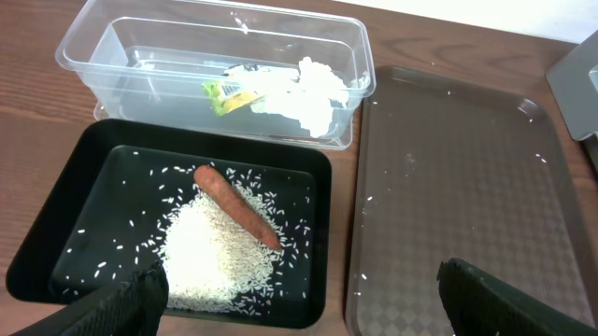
Depth estimate for the surface at (381, 72), please. Tell me briefly. Answer: It's roughly 19.1 in from the lens.
Depth reading at the surface at (558, 299)? Tell me briefly. Answer: Estimated at 13.4 in.
The surface at (121, 25) — depth? Tell me briefly. Answer: About 14.6 in from the camera.
How far would I have to move to get from the surface at (439, 162) to the surface at (381, 72) in a straight line? Tell me briefly. Answer: Somewhere around 6.8 in.
Report the depth value at the surface at (404, 318). Tell me briefly. Answer: Maybe 12.2 in.
Could you work out the distance between the surface at (404, 318) and the surface at (489, 321)? Tell me briefly. Answer: My estimate is 10.6 in.
Estimate the distance between the camera and the surface at (87, 47). Tell me briefly. Answer: Roughly 12.6 in.
please estimate depth for the surface at (489, 321)
Tell me briefly. Answer: It's 3.0 in away.
